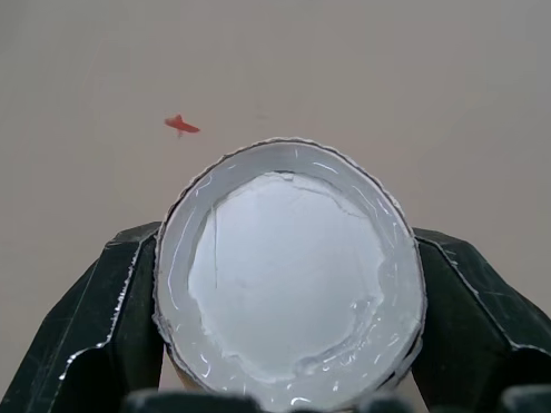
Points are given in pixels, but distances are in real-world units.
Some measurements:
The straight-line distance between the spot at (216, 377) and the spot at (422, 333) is 0.034 m.
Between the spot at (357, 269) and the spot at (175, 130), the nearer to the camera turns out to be the spot at (357, 269).
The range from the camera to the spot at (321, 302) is 0.080 m.
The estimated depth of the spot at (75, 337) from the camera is 0.058 m.
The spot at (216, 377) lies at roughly 0.070 m from the camera.
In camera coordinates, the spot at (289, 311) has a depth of 0.079 m.
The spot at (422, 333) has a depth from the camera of 0.073 m.
